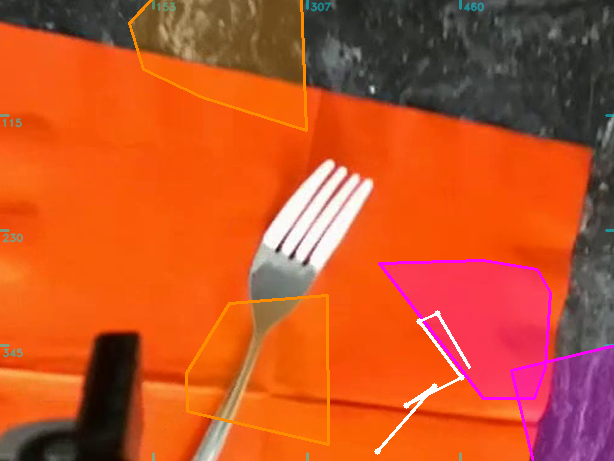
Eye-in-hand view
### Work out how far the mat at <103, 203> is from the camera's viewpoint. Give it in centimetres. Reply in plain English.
32.4 centimeters from the camera.

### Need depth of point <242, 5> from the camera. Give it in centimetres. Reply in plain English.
It's 33.9 centimeters away.

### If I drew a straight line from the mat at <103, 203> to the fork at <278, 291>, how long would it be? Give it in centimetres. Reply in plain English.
It's about 7.6 centimeters.

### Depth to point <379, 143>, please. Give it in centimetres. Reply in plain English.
Looks like 36.1 centimeters.

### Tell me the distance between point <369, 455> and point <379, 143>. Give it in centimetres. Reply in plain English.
~12.6 centimeters

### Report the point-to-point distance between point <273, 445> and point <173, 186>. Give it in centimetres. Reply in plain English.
Roughly 10.9 centimeters.

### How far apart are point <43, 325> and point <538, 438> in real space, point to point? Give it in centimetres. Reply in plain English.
They're about 21.8 centimeters apart.

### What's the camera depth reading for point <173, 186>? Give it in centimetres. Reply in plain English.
Somewhere near 33.3 centimeters.

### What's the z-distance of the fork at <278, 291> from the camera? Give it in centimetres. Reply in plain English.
34.8 centimeters.

